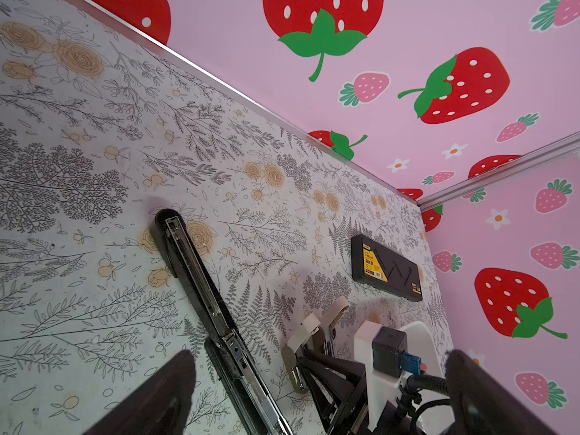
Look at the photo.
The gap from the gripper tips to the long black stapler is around 23.7 centimeters.
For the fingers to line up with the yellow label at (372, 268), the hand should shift 10.6 centimeters to the right.
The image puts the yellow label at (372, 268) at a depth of 51.9 centimeters.
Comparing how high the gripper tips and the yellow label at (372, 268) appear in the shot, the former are lower.
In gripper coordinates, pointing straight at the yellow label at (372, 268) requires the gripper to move down.
